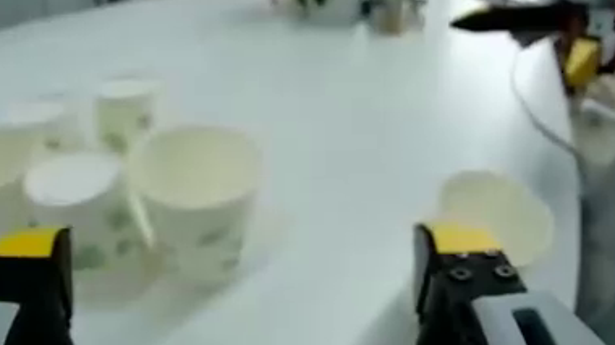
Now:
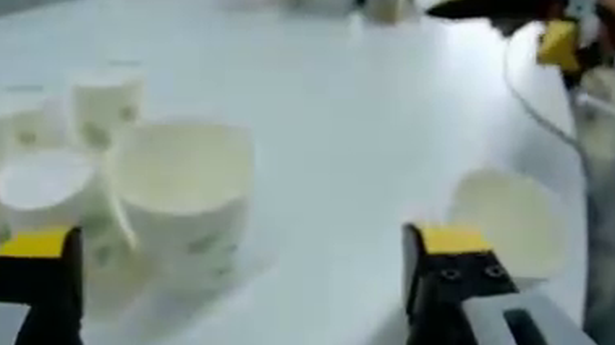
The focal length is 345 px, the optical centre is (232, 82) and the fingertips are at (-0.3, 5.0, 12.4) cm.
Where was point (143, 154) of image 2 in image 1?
[160, 157]
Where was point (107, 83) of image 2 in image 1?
[126, 93]
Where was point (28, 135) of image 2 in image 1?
[53, 141]
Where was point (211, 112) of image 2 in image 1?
[221, 121]
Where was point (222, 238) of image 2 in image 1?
[230, 234]
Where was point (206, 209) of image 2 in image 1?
[217, 207]
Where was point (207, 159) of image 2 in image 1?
[219, 162]
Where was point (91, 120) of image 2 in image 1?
[111, 128]
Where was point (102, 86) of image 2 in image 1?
[121, 96]
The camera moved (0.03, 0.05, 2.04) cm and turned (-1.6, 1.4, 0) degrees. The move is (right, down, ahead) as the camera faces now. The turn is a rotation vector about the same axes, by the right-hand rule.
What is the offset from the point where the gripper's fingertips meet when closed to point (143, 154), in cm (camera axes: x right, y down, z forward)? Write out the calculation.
In image 1: (160, 157)
Lens distortion: small
Corrected for the turn = (160, 157) rotated by (1.6, -1.4, 0) degrees = (152, 147)
Disparity in x = 152 − 143 = 9 px, too small to triangulate
Depth ≈ 16.2 cm
Right of the camera ≈ -4.3 cm
Down from the camera ≈ 3.5 cm
Offset = (right, down, depth) − fingertips = (-4.3, 3.5, 16.2) − (-0.3, 5.0, 12.4) = (-4.0, -1.5, 3.8) cm
Between the fingers? no
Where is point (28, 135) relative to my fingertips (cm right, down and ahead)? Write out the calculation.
In image 1: (53, 141)
Lens distortion: too large to triangulate
Depth ≈ 17.9 cm
Right of the camera ≈ -12.2 cm
Down from the camera ≈ 3.2 cm
Offset = (right, down, depth) − fingertips = (-12.2, 3.2, 17.9) − (-0.3, 5.0, 12.4) = (-11.9, -1.8, 5.5) cm
Between the fingers? no
